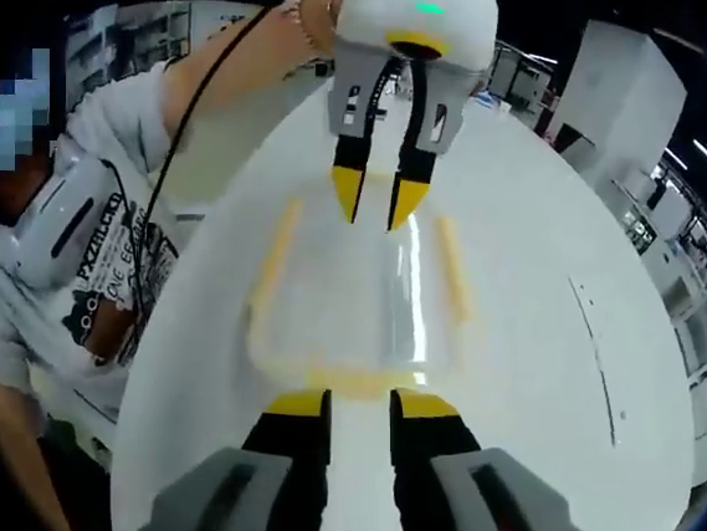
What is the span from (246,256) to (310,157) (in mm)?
242

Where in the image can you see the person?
[86,261]

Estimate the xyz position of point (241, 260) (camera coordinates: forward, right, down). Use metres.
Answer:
(0.263, -0.119, -0.006)

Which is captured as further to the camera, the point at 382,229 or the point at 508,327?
the point at 382,229

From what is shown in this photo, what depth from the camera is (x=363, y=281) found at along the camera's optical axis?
266 mm

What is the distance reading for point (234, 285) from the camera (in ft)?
0.795

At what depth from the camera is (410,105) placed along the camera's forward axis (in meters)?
0.800

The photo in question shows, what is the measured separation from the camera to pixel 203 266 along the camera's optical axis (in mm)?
251

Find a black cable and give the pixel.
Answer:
[188,113]

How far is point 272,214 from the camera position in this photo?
1.037 ft

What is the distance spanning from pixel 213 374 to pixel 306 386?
80 millimetres

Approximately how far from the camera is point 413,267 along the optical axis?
28.9 centimetres

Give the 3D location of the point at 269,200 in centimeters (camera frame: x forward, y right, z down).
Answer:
(33.3, -11.3, -8.7)

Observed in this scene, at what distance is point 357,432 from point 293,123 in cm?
59.8

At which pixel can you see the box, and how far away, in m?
[357, 305], 0.247 m

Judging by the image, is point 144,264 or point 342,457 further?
point 144,264

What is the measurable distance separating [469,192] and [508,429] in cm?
38.5

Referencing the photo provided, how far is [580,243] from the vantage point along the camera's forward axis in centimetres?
41.5

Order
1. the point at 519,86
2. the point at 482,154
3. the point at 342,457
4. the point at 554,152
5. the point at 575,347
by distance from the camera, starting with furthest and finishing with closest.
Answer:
the point at 519,86
the point at 554,152
the point at 482,154
the point at 575,347
the point at 342,457

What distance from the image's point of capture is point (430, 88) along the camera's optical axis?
12.7cm
